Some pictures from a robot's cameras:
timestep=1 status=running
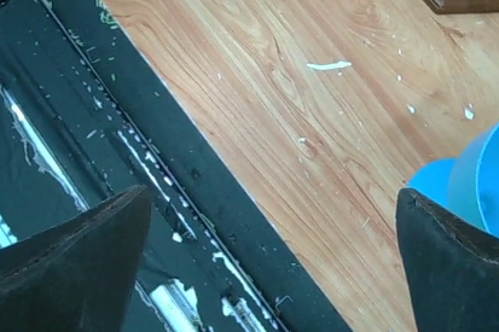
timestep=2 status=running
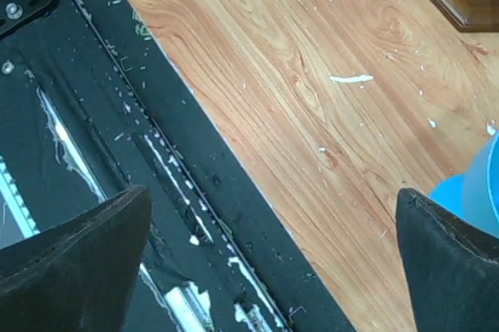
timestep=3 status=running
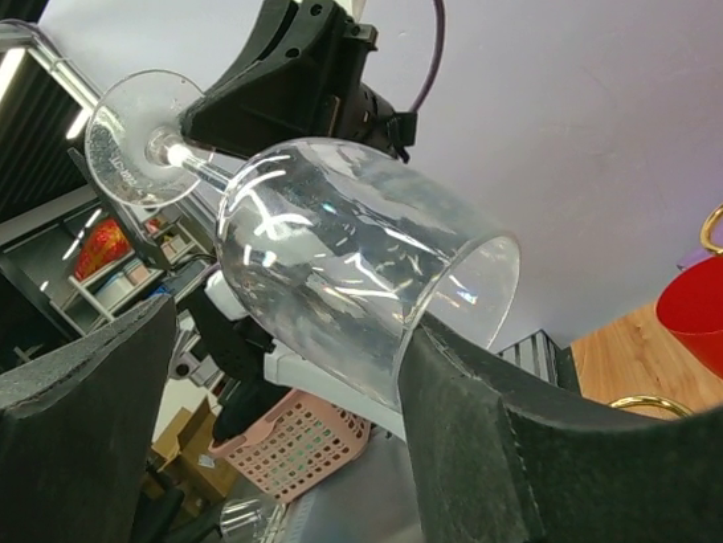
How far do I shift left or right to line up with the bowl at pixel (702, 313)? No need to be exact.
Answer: right: 31 centimetres
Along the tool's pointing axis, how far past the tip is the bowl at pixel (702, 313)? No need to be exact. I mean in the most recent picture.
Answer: approximately 12 centimetres
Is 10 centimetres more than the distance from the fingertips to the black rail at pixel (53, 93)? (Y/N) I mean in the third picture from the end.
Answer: N
